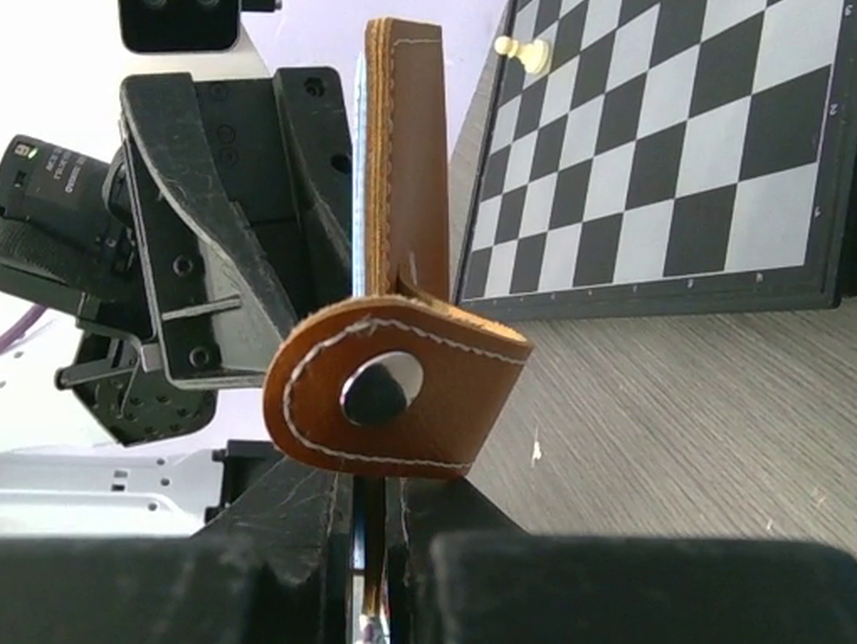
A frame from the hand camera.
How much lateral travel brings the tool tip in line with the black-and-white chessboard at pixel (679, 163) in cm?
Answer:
Right: 12.8cm.
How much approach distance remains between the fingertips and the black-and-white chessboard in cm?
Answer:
Around 17.2cm.
